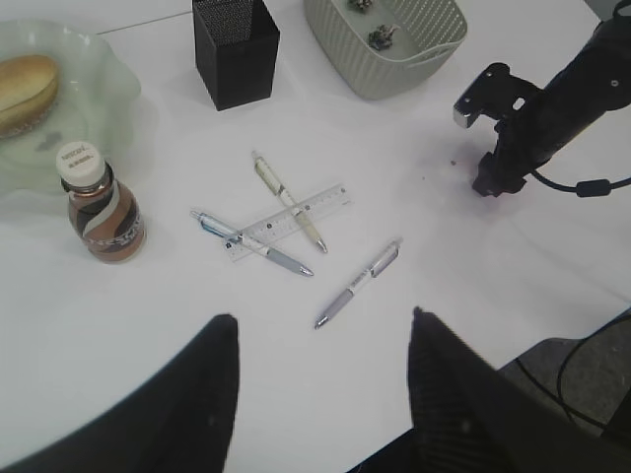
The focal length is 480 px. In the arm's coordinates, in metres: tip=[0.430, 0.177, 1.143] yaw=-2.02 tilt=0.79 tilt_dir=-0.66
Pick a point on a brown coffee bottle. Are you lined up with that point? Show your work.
Brown coffee bottle: pixel (105, 219)
Where the gripper would land if lowered straight down: (238, 405)
Gap right in the image ~ -0.126 m
Gap up in the image ~ 0.141 m
Image right, in the arm's axes = (cos(yaw), sin(yaw)) = (cos(-2.02), sin(-2.02)) = (-0.434, -0.901)
Image up, in the arm's axes = (-sin(yaw), cos(yaw)) = (0.901, -0.434)
Move = gap right * image right + gap up * image up = -0.126 * (-0.434, -0.901) + 0.141 * (0.901, -0.434) = (0.182, 0.052) m
Goal = tip + move = (0.430, 0.177) + (0.182, 0.052) = (0.612, 0.229) m
Distance to move = sqrt(0.182**2 + 0.052**2) = 0.189 m
Lined up (within 0.02 m)? 0.189 >= 0.02, so no
